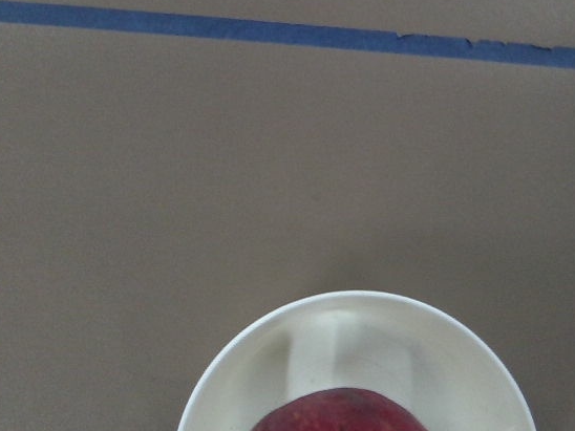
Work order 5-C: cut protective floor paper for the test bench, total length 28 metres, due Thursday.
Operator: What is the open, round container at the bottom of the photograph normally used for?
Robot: It is normally used for holding or serving food.
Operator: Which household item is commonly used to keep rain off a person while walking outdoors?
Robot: An umbrella.
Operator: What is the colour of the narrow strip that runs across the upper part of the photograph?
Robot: The strip is blue.
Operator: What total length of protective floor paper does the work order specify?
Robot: The work order specifies a total length of 28 metres.
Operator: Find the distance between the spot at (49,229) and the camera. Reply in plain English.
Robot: Roughly 210 millimeters from the viewpoint.
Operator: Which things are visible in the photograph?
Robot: The photograph shows a white bowl, a dark red rounded object inside it, and a strip of blue tape on a brownish-grey surface.
